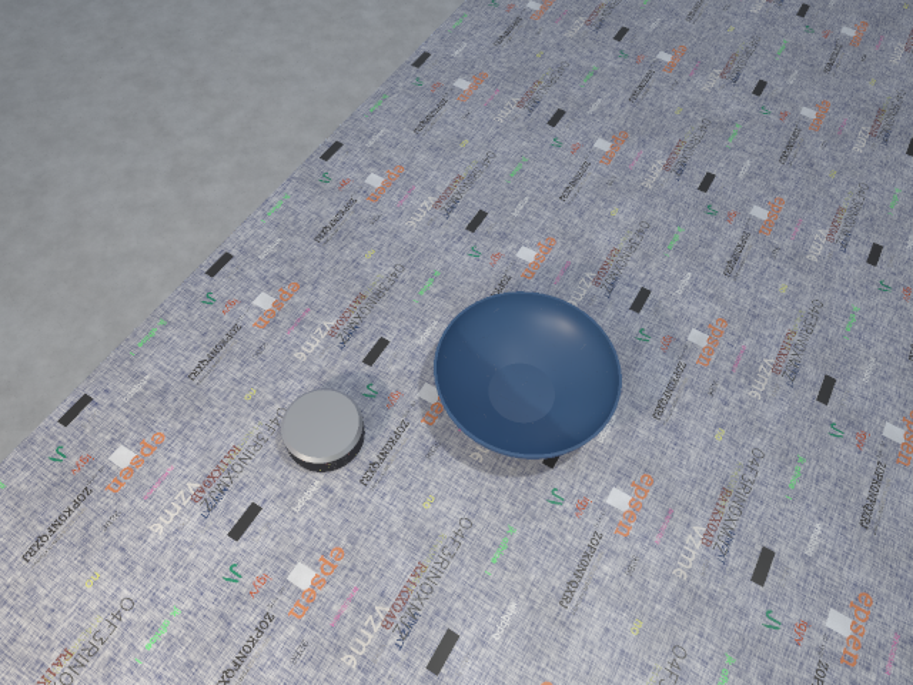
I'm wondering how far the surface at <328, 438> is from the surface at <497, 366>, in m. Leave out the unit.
0.210
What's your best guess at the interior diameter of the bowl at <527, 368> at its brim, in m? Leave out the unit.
0.194
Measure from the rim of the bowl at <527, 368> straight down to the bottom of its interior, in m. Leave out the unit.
0.055
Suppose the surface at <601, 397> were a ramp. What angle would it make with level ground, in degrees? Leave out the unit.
47
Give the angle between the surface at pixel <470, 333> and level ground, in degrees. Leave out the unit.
46
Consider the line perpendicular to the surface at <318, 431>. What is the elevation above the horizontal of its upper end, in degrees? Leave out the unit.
90
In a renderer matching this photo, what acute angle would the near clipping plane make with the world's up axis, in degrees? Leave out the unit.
59
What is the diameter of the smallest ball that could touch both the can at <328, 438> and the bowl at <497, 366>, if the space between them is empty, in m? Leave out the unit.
0.083
